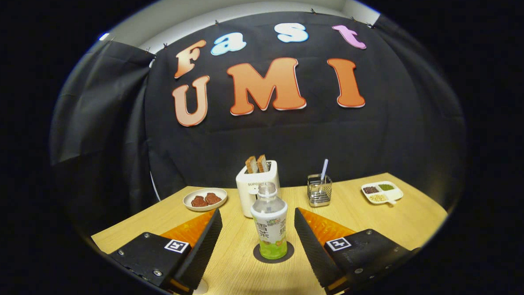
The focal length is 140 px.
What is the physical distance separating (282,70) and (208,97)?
1.260ft

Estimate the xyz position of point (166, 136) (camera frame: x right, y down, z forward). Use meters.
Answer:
(-0.571, -0.080, 0.729)

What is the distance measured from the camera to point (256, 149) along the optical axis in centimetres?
62.7

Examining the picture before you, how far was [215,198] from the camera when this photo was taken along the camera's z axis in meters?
0.504

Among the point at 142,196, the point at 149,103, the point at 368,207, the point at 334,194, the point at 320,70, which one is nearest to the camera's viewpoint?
the point at 368,207

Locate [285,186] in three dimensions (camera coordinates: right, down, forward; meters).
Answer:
(0.108, 0.197, 0.623)

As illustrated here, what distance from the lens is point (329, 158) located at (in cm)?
57.6

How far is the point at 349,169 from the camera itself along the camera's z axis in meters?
0.567

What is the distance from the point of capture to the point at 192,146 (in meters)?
0.695

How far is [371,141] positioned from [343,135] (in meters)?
0.161

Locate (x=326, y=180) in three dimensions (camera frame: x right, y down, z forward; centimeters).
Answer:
(21.1, 12.1, 43.2)

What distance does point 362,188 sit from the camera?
1.359 ft

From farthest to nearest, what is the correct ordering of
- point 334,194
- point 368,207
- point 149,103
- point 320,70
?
point 149,103 > point 320,70 > point 334,194 > point 368,207

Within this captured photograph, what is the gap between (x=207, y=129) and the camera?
0.663 m

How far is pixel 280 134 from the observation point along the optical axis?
23.46 inches

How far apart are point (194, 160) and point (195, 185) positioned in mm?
173

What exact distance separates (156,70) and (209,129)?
831 mm

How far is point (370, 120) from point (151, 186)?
1.333m

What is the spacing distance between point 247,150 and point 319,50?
668mm

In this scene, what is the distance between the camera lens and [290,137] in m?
0.591

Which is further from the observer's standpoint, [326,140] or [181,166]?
[181,166]

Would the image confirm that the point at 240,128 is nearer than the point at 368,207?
No

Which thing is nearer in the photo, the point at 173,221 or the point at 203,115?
the point at 173,221
